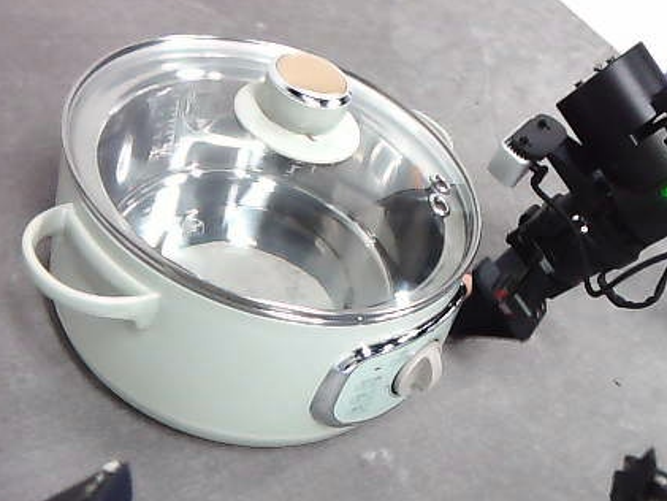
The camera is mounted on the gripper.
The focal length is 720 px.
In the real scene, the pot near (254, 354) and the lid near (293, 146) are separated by 0.110 metres, point to point.
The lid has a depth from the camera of 0.372 metres.
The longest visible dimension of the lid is 0.237 metres.
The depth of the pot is 0.358 metres.
